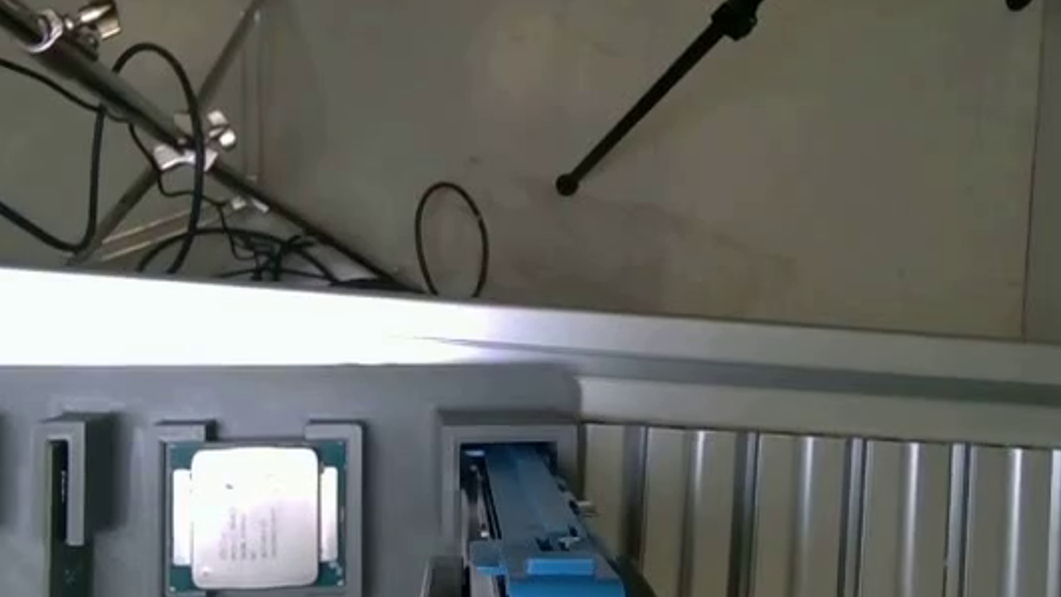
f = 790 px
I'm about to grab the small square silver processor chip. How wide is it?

0.039 m

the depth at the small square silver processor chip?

0.237 m

